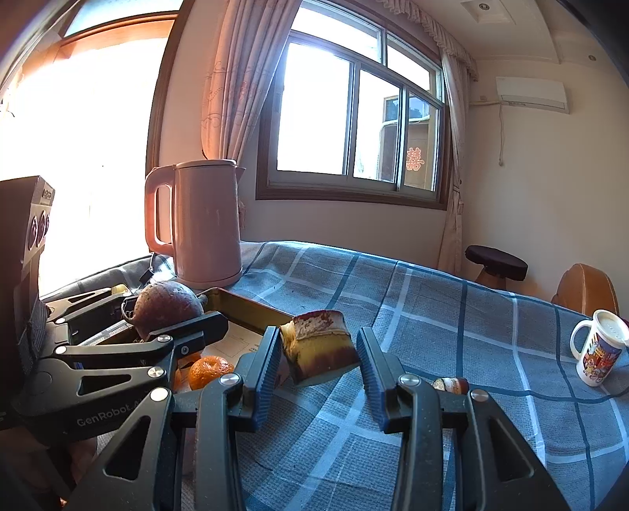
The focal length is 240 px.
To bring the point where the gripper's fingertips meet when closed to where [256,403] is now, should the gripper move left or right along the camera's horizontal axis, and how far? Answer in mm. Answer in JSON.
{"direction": "left", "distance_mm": 21}

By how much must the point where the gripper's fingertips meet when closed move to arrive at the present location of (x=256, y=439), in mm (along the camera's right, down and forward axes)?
(-51, 102, 29)

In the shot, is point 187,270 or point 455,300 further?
point 187,270

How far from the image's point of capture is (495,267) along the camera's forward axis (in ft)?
5.016

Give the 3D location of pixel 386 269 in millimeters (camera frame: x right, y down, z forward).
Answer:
(120, -2, 411)

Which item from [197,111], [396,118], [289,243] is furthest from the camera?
[396,118]

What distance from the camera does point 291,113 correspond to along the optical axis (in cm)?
113.6

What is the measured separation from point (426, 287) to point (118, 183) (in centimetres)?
123.2

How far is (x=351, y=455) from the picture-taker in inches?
5.88

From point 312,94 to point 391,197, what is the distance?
906mm

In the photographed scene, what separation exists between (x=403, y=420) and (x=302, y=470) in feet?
0.425

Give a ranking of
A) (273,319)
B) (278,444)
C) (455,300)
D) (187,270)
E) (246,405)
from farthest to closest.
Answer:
(187,270) > (455,300) > (273,319) > (278,444) > (246,405)

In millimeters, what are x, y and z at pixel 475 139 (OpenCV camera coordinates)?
(1632, -1358, 1821)

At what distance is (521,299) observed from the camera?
0.999 ft

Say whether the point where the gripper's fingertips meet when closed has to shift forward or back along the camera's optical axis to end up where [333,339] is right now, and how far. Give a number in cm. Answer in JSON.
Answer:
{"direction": "back", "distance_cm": 2.9}

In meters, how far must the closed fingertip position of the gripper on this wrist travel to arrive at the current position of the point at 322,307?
0.242

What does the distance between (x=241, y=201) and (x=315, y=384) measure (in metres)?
1.043

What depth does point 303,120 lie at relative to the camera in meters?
1.193

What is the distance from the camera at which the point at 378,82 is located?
1.342 meters

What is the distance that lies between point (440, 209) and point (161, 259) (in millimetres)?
2244

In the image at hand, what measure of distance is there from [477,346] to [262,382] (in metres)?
0.327

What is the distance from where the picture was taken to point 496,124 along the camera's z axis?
1.574 m

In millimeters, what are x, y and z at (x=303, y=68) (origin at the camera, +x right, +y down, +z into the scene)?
(-81, -1186, 1049)

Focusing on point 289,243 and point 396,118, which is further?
point 396,118

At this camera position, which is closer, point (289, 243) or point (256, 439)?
point (256, 439)

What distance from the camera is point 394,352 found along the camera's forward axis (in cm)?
27.4

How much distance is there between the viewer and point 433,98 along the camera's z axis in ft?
5.230
